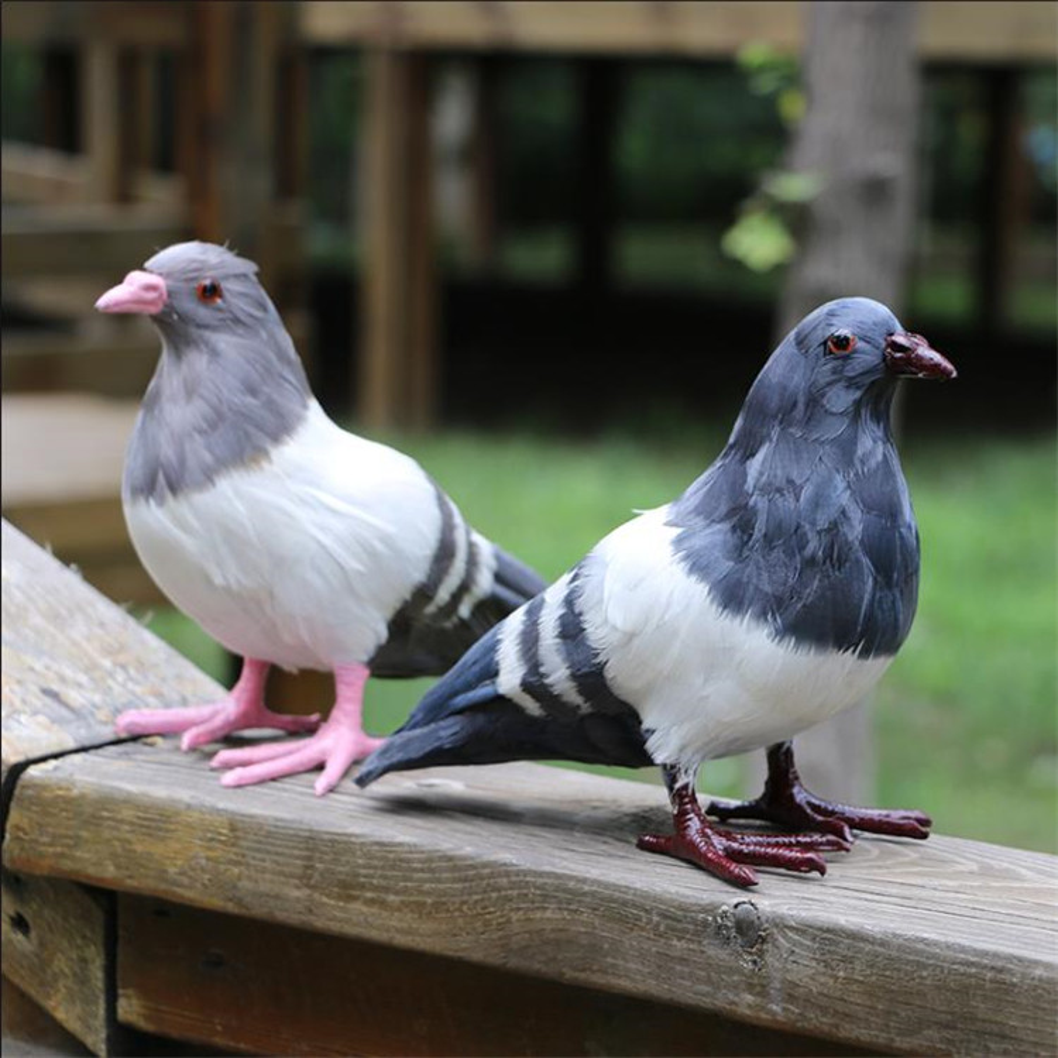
Input: Ranking the gray pigeon figurine at column 720, row 611 and pixel column 294, row 761 by distance from the camera, which comes out farther? Reply in plain English.
Output: Pixel column 294, row 761 lies farther out.
Input: Pixel column 229, row 800 — depth? (Unit: centimeters) Reply in plain English.
Output: It's 118.2cm away.
Input: How far is pixel column 847, row 897 from the gray pigeon figurine at column 720, row 611? (Unit: centimeters) Reply in plain English.
Output: ~12.1cm
Input: Estimate, in the real 3D scene, the distance from pixel column 193, row 325 to pixel column 294, row 761. (Unit: centimeters) Reply in plain English.
Output: ~19.8cm
Input: Find the depth of pixel column 193, row 325. (Unit: centimeters) Reply in plain English.
Output: Maybe 119.8cm.
Input: Range to pixel column 847, row 897? (Unit: centimeters) Reply in plain English.
Output: 105.4cm, roughly.
